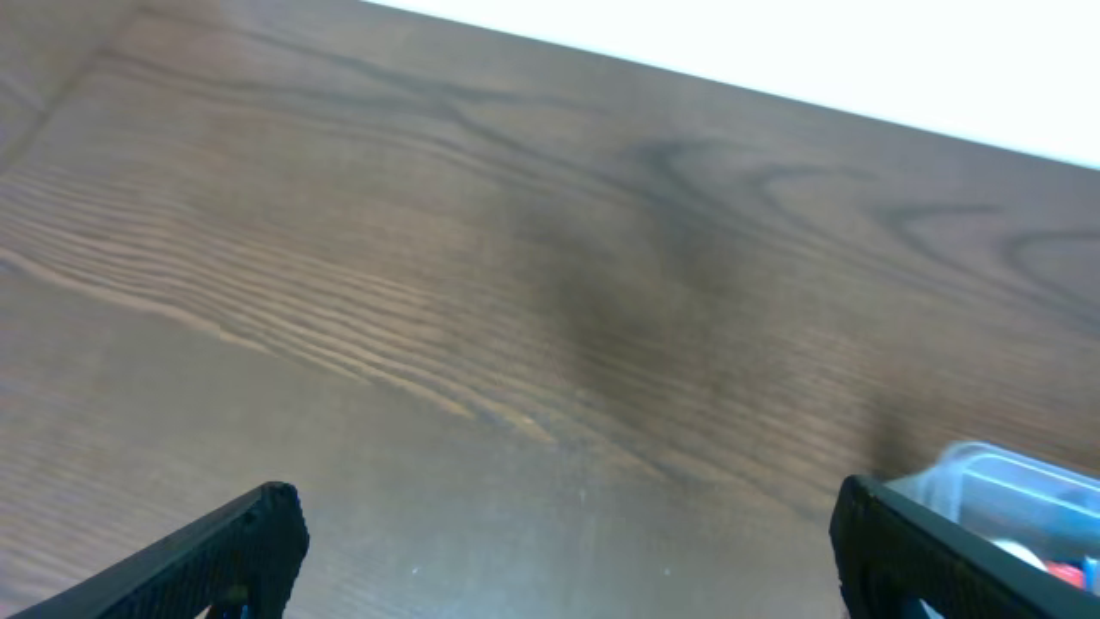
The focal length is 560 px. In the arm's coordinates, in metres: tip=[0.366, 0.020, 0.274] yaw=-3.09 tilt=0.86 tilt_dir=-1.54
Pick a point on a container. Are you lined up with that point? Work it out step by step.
Container: at (1006, 484)
Where the gripper would land if lowered vertically: (542, 538)
Gap right in the image ≈ 0.306 m
Gap up in the image ≈ 0.034 m
Image right, in the arm's axes = (cos(yaw), sin(yaw)) = (cos(-3.09), sin(-3.09)) = (-0.999, -0.052)
Image up, in the arm's axes = (-sin(yaw), cos(yaw)) = (0.052, -0.999)
Move = gap right × image right + gap up × image up = 0.306 × (-0.999, -0.052) + 0.034 × (0.052, -0.999) = (-0.304, -0.050) m
Target = tip + move = (0.366, 0.020) + (-0.304, -0.050) = (0.062, -0.030) m
Length of the move = √((-0.304)² + (-0.050)²) = 0.308 m
Lined up (within 0.02 m)? 0.308 ≥ 0.02, so no
